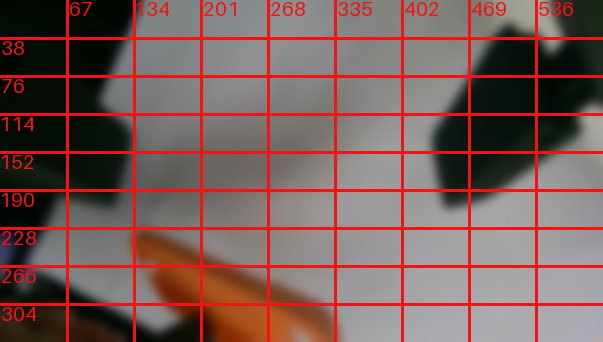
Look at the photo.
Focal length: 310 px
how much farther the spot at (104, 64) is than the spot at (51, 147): 183 mm
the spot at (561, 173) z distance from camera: 215 mm
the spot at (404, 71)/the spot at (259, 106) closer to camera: The spot at (404, 71)
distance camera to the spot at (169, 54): 222 mm
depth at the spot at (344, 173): 251 mm
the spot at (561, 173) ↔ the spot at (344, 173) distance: 152 mm
